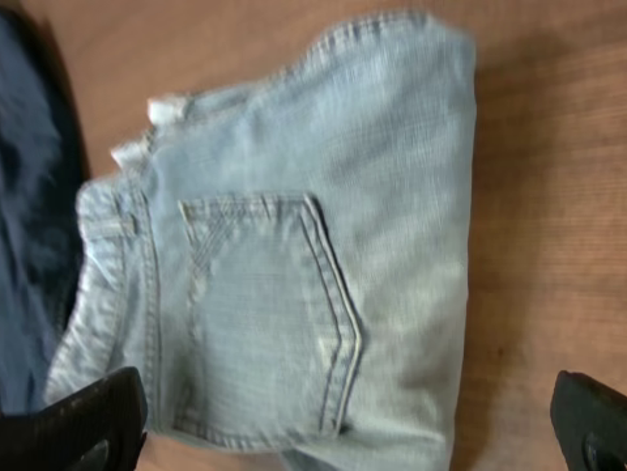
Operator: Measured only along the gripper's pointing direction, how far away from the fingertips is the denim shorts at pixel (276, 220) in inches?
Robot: 4.7 inches
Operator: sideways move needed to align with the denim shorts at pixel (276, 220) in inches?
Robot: Left 1.6 inches
